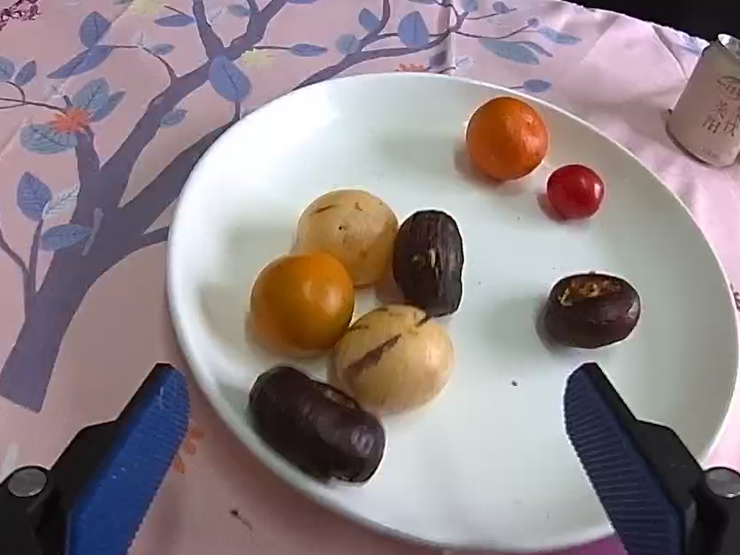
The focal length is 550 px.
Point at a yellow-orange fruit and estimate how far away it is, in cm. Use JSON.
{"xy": [301, 301], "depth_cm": 18.4}
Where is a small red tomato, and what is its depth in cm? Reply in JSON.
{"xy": [574, 191], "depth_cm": 26.9}
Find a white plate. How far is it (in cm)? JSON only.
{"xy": [471, 510], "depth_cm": 16.4}
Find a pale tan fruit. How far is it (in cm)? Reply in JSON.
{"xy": [394, 358], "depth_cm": 17.5}
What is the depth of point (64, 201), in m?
0.24
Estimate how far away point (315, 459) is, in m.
0.15
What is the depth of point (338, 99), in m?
0.29
